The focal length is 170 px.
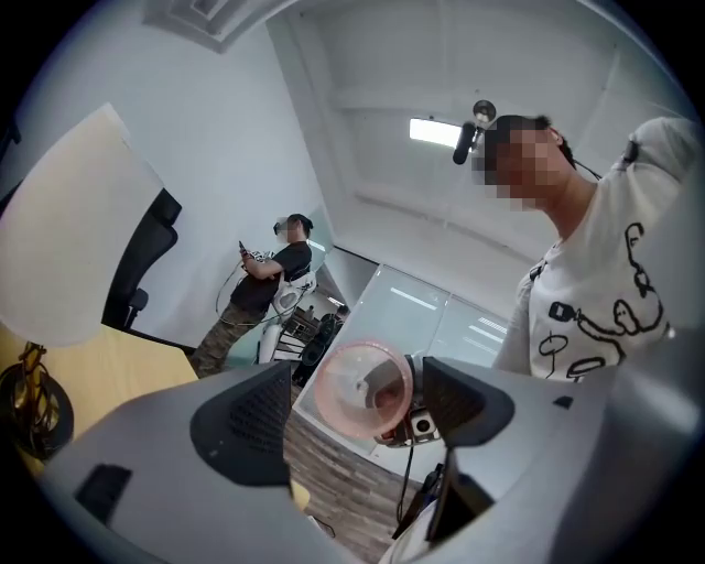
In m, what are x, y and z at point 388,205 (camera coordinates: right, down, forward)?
(0.572, -1.307, 2.721)

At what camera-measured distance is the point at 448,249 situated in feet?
7.748

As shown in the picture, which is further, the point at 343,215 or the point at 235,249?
the point at 343,215

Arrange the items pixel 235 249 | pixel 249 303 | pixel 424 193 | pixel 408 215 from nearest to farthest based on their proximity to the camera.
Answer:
pixel 249 303
pixel 235 249
pixel 424 193
pixel 408 215

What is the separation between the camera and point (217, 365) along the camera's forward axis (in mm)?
725

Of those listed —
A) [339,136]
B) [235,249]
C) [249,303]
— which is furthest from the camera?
[339,136]

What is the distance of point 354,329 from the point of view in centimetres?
209.6

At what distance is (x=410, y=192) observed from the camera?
93.06 inches

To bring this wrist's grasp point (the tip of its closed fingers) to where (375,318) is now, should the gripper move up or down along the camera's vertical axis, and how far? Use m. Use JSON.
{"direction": "down", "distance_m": 0.449}

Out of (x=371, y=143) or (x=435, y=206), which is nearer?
(x=371, y=143)

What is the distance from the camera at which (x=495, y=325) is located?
183.7cm

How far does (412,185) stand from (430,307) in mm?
1813

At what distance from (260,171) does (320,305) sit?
3502 millimetres

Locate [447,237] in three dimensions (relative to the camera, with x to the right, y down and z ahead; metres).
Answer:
(1.488, -0.695, 2.438)

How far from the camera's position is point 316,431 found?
1.470 metres

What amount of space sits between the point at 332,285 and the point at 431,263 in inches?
89.12

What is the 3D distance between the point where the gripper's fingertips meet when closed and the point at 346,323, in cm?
210.1

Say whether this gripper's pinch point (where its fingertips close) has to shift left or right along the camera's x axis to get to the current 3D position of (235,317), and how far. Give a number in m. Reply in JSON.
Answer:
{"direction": "left", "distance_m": 0.703}

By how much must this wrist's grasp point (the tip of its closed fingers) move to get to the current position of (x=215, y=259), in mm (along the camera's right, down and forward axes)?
(-1217, -236, 1075)

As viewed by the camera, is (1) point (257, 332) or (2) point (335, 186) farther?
(2) point (335, 186)

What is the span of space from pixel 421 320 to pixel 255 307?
6.151 feet

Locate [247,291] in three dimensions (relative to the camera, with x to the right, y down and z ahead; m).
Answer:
(-0.653, 0.066, 0.903)

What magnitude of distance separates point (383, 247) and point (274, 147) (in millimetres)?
1922

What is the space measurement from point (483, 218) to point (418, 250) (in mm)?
1093

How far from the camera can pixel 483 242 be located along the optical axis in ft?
7.476

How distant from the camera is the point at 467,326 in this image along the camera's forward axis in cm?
190.5

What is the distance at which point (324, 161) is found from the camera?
1883mm
